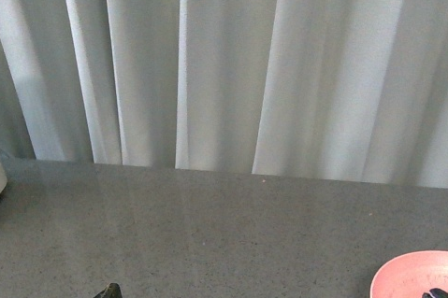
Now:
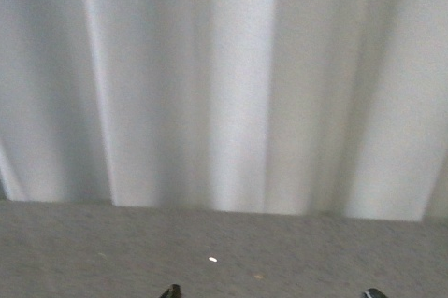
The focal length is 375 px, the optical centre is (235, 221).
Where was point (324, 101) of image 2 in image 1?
[412, 104]
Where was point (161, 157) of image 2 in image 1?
[292, 141]
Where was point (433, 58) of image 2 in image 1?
out of view
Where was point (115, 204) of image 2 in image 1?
[253, 172]
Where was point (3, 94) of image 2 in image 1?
[199, 95]
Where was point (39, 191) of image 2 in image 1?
[200, 163]
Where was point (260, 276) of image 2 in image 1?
[369, 216]
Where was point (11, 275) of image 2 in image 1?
[207, 210]
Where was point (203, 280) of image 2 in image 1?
[333, 217]
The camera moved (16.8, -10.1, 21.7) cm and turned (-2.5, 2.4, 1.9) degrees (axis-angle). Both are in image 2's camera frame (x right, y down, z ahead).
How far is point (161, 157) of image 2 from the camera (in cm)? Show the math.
Match in image 1: (292, 141)
Lens distortion: small
Without the rotation = (292, 141) rotated by (2.5, -2.4, -1.9) degrees = (274, 123)
Shift in x = 274 - 161 = 113 px
Pixels from centre = 274 - 235 = 39 px
Depth = (focal length · move right - pixels from centre · move ahead) / shift = (375 · 16.8 - 39 · 21.7) / 113 = (6300 - 846.3) / 113 = 5453.7 / 113 = 48.3 cm
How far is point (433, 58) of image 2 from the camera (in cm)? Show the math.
Match in image 1: out of view, so can't triangulate
Estimated depth ≈ 36.9 cm
